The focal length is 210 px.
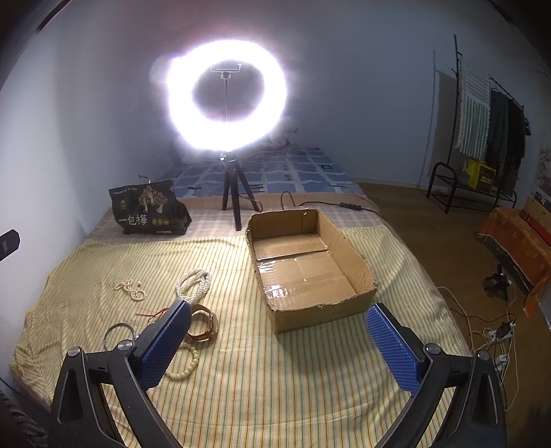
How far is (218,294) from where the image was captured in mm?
358

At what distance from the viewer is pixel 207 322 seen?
310 mm

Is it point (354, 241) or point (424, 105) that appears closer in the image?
point (354, 241)

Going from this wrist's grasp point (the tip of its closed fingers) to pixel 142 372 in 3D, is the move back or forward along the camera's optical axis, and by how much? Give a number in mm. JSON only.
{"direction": "back", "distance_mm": 74}

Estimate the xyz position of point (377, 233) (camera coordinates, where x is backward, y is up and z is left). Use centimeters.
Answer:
(-50.4, 1.7, -25.7)

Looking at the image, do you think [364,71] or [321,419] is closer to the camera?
[321,419]

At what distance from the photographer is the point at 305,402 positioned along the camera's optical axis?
8.14 inches

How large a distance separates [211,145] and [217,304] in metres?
0.365

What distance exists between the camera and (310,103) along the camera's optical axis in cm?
146.5

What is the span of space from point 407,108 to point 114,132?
218.3 centimetres

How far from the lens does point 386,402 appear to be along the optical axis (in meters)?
0.190

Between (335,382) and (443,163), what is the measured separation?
77.92 inches

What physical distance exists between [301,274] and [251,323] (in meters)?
0.135

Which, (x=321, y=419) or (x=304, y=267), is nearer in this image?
(x=321, y=419)

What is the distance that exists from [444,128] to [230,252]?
237.5cm

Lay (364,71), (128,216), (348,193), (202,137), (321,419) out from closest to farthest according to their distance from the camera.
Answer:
1. (321,419)
2. (202,137)
3. (128,216)
4. (348,193)
5. (364,71)

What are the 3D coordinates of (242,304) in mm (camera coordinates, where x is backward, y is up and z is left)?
(-341, -109, 59)

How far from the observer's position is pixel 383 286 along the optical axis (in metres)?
0.363

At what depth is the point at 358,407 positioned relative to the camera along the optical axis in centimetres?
19.1

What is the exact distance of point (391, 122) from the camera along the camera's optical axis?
150.9 cm

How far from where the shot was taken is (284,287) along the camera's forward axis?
0.365m

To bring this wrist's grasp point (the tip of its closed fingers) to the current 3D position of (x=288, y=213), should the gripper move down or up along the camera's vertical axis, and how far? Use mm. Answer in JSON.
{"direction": "up", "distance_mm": 95}

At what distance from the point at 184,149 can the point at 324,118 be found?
114.1 cm

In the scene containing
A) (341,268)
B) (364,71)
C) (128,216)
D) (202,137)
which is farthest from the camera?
(364,71)

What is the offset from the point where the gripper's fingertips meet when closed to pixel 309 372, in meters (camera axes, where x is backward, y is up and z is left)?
(-0.114, -0.142, -0.043)

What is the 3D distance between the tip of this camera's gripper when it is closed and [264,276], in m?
0.263

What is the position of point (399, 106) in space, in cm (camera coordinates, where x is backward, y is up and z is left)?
(-140.6, 120.9, -111.6)
